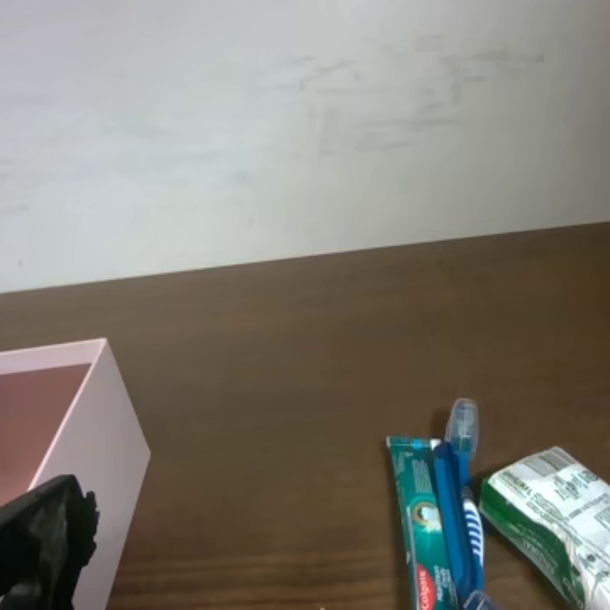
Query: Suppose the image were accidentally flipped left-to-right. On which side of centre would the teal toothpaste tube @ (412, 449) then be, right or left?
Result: Left.
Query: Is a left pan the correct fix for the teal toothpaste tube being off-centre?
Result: No.
